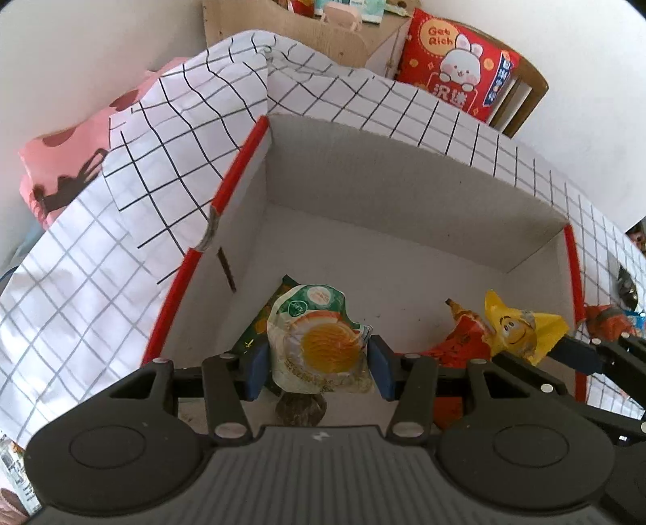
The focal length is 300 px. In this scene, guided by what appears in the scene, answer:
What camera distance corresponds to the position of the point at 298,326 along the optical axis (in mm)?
130

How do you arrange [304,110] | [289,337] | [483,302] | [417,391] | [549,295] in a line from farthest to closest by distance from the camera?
[304,110]
[483,302]
[549,295]
[289,337]
[417,391]

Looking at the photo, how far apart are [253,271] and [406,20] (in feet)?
2.483

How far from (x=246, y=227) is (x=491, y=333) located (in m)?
0.202

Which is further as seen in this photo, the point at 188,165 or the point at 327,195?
the point at 188,165

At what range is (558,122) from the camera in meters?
0.726

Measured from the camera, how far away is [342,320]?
137 mm

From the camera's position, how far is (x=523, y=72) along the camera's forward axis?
626 mm

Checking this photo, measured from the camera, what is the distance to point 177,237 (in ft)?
0.877

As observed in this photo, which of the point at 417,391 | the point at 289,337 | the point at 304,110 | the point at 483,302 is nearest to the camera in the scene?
the point at 417,391

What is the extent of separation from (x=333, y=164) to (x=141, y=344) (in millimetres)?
221

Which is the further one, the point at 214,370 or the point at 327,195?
the point at 327,195

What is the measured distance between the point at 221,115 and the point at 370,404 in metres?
0.344

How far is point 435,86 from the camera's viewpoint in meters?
0.737

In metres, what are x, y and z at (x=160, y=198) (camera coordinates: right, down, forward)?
(-0.163, -0.073, 0.272)

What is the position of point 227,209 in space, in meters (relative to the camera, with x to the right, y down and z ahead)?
(-0.055, -0.036, 0.173)

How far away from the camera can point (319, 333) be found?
0.425 ft

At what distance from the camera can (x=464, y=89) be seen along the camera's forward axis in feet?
2.332

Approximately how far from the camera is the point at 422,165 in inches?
8.36

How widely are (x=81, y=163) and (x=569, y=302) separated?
550 millimetres

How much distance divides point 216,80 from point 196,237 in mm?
226

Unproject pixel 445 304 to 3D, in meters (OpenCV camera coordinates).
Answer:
(0.118, 0.033, 0.266)

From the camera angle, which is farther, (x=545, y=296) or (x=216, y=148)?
(x=216, y=148)
